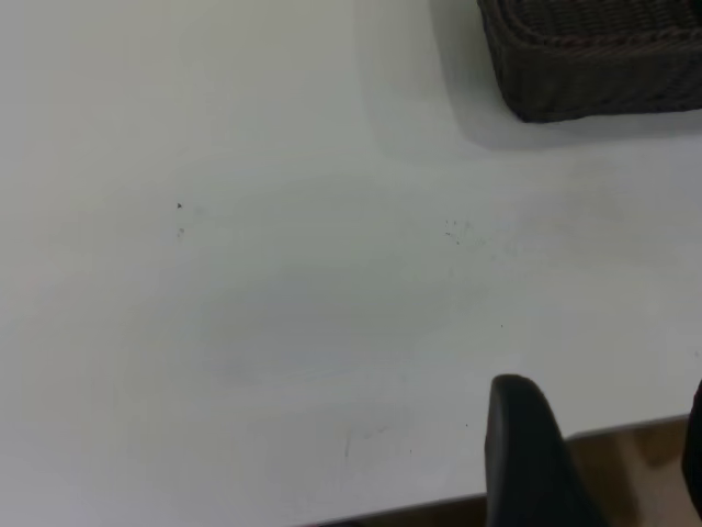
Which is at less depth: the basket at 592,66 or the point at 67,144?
basket at 592,66

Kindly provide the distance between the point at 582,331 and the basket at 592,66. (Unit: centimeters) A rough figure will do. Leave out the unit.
17

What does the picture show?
A scuffed white tabletop with a dark woven basket partly in view at the top right and dark gripper fingers at the bottom right.

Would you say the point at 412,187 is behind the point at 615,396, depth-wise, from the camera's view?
yep

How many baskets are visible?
There is one basket.

